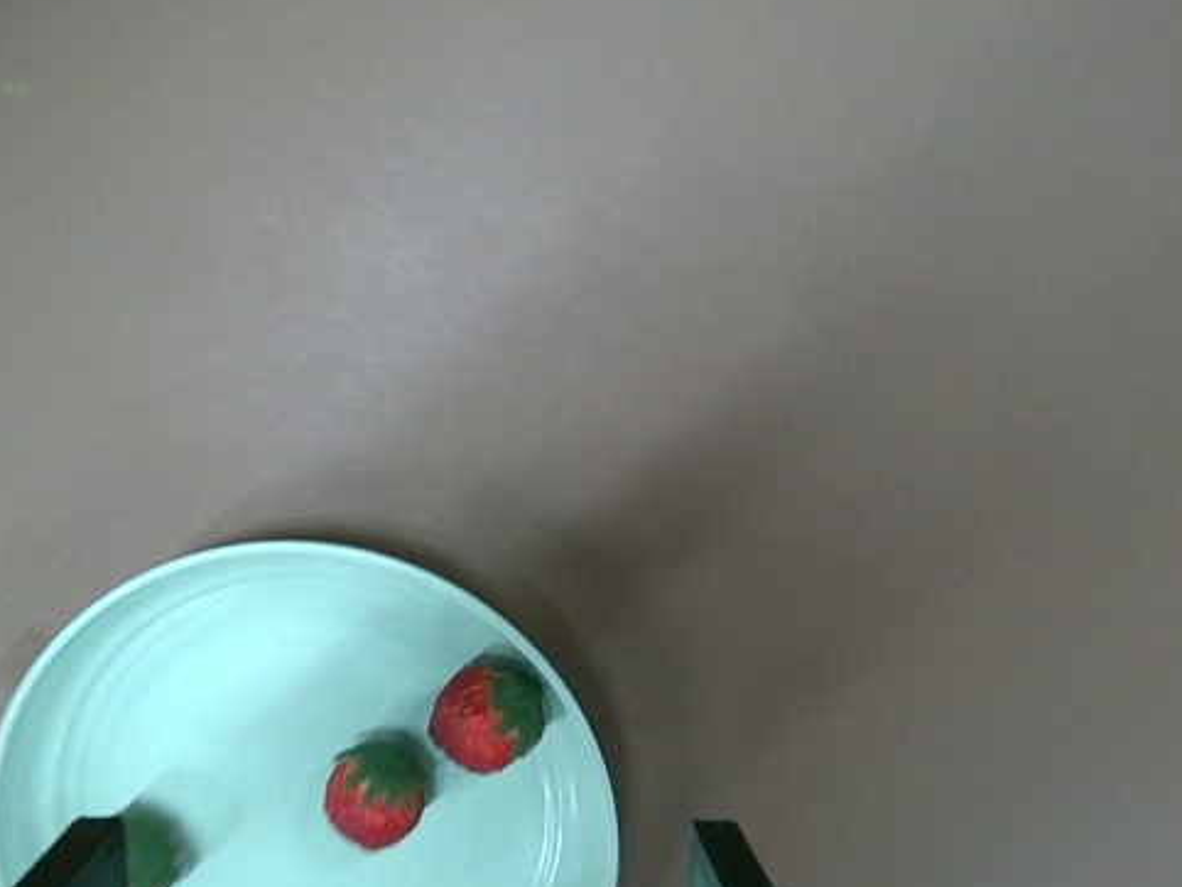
**Would panning the wrist camera slightly left bring the plate at (x=209, y=689) nearer the image centre?**
yes

**If I flick the plate at (x=209, y=689) sideways toward whichever left-or-right border of the image is farthest, does it go right or left?**
right

